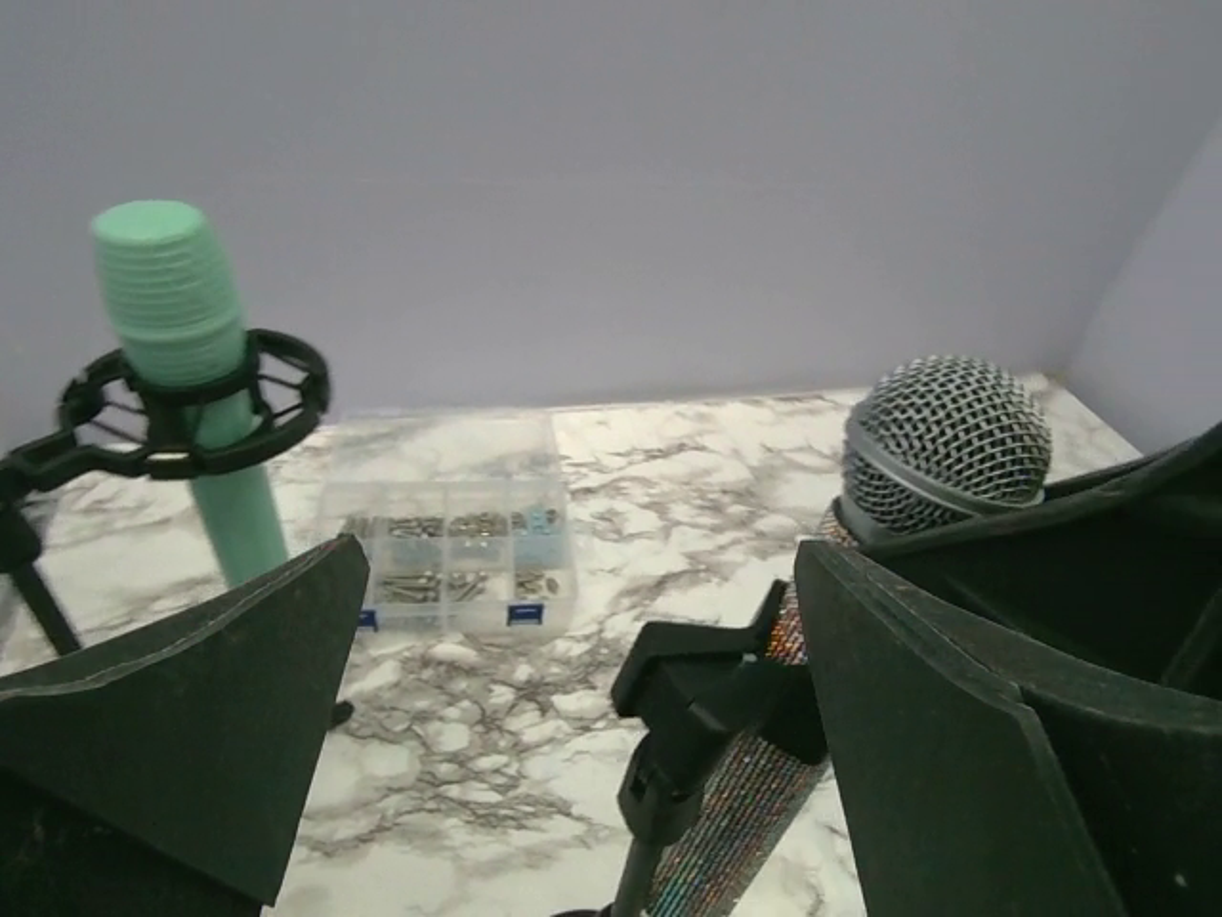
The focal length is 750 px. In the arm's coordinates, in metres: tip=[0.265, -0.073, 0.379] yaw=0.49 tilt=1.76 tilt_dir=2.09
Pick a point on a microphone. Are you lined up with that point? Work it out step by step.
Microphone: pixel (948, 440)
Spot straight below the gripper: below the picture
Error right in the picture ≈ 0.085 m
Error up in the picture ≈ 0.038 m
Picture right, in the arm's axes = (cos(yaw), sin(yaw)) = (cos(0.49), sin(0.49)) = (0.882, 0.471)
Picture up, in the arm's axes = (-sin(yaw), cos(yaw)) = (-0.471, 0.882)
Move = error right · picture right + error up · picture up = 0.085 · (0.882, 0.471) + 0.038 · (-0.471, 0.882) = (0.057, 0.074) m
New position = tip + move = (0.265, -0.073) + (0.057, 0.074) = (0.322, 0.001) m
Length of the move = √(0.057² + 0.074²) = 0.093 m
Lined up (within 0.02 m)? 0.093 ≥ 0.02, so no
